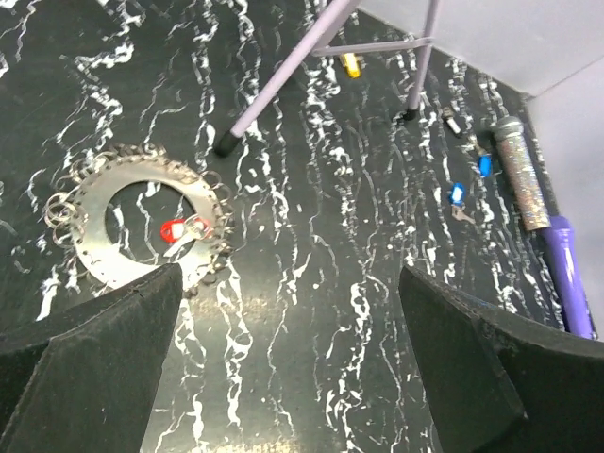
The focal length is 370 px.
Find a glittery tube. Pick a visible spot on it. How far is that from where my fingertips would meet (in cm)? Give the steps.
Where the fingertips would meet: pixel (290, 274), depth ~ 14.9 cm
Glittery tube: pixel (508, 129), depth ~ 70.9 cm
Forward = object depth - fingertip depth = 70.9 - 14.9 = 56.0 cm
Right of the fingertips ~ 41.4 cm
Down from the fingertips ~ -21.1 cm
Distance = sqrt(forward**2 + right**2 + down**2) = sqrt(56.0**2 + 41.4**2 + (-21.1)**2) = 72.8 cm
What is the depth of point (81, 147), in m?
0.347
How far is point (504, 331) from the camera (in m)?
0.081
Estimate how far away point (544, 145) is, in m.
0.854
